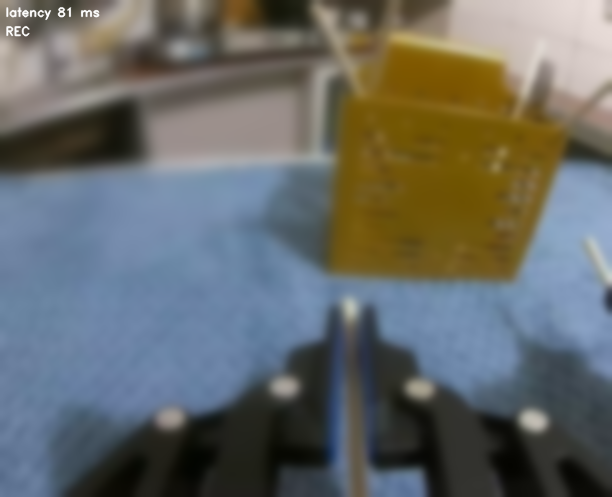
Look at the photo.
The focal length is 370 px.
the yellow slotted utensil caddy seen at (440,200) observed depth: 22.1 cm
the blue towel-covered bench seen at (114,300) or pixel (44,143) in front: the blue towel-covered bench seen at (114,300)
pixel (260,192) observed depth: 35.4 cm
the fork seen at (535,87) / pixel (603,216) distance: 25.3 cm
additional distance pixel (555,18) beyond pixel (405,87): 80.6 cm
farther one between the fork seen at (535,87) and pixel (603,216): pixel (603,216)
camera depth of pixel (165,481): 5.4 cm
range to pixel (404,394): 7.7 cm
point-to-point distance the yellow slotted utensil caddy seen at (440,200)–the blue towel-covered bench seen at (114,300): 23.1 cm
